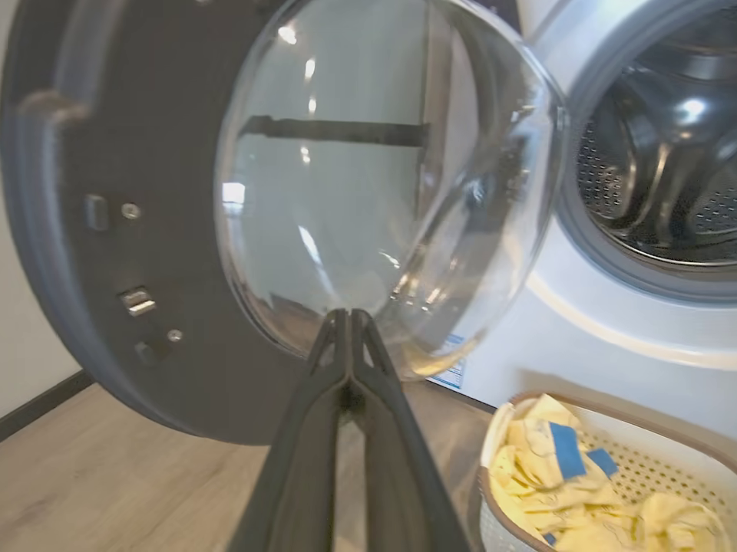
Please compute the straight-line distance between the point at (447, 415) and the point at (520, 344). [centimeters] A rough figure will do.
21 cm

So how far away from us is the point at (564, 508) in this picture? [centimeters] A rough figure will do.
49 cm

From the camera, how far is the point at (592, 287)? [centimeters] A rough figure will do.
51 cm

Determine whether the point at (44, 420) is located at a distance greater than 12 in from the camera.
yes

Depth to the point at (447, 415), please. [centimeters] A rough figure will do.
71 cm

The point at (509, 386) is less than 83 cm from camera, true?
yes

